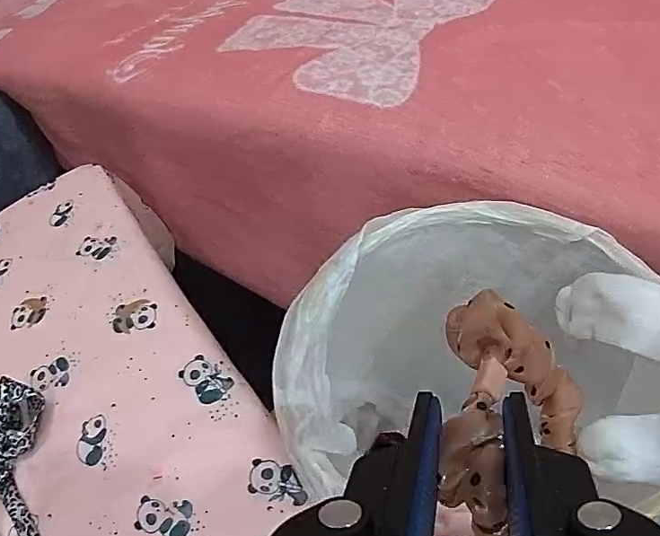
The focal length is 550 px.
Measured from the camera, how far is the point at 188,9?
589 mm

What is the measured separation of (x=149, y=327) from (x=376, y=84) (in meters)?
0.25

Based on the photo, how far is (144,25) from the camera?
22.60 inches

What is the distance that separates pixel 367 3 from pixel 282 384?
1.405 feet

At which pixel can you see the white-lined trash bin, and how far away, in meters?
(320, 328), 0.324 meters

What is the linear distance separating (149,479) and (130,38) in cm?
46.8

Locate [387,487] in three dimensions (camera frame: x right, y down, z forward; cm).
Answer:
(0.8, 3.7, 8.8)

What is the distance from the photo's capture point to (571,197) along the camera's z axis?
0.34m

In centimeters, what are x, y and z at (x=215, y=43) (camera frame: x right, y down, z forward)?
(-12.4, -21.7, 51.2)

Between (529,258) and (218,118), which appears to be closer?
(529,258)

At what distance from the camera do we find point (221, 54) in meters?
0.49

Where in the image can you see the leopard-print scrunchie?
(7,444)

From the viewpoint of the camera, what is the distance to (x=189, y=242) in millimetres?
610

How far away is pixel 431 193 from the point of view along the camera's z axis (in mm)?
394

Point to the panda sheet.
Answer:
(59, 328)

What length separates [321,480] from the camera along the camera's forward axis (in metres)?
0.26

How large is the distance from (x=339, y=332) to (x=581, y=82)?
0.959 ft

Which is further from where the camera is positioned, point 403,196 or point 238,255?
point 238,255

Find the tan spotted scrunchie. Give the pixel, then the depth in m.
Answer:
(508, 364), 0.122 m

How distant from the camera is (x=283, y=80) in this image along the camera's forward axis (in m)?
0.45

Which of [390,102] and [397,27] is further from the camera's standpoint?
[397,27]
